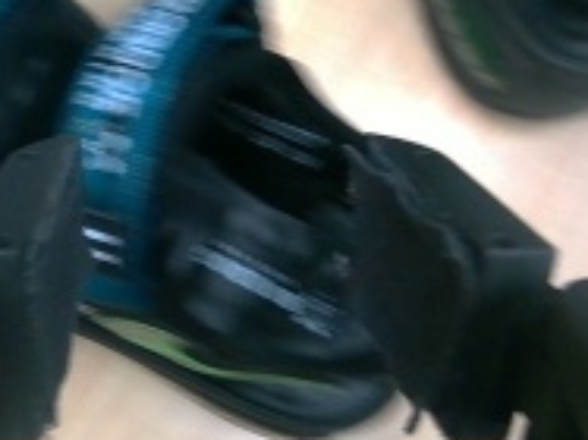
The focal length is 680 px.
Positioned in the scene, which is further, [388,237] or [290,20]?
[290,20]

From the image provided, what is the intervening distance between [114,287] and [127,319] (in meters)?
0.014

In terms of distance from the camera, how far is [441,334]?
8.6 cm

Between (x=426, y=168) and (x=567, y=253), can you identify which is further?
(x=567, y=253)

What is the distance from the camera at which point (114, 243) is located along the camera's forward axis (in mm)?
134

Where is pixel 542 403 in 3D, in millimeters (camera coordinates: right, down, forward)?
(27, 21, 83)

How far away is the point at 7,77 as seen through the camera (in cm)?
14.9

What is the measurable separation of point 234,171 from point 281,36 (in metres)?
0.072

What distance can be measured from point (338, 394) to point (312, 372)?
31 mm

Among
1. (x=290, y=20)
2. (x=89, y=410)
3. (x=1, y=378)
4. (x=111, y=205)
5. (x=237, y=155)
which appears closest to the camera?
(x=1, y=378)

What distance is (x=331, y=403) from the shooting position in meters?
0.189

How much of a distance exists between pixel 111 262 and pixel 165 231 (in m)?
0.016

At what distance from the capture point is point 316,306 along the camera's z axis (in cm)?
15.7

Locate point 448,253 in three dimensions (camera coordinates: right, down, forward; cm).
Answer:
(1.7, 0.4, 8.4)

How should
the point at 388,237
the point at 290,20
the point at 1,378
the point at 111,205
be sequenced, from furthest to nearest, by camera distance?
the point at 290,20 > the point at 111,205 > the point at 388,237 > the point at 1,378

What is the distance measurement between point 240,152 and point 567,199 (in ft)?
0.417

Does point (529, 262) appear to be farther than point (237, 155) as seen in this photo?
No

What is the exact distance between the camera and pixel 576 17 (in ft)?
0.680

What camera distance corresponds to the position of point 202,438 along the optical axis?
0.200 meters

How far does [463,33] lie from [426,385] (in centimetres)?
15.2

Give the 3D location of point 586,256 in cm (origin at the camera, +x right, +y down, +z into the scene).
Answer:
(9.3, 1.2, 23.9)

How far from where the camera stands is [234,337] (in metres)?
0.154

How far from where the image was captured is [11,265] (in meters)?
0.071
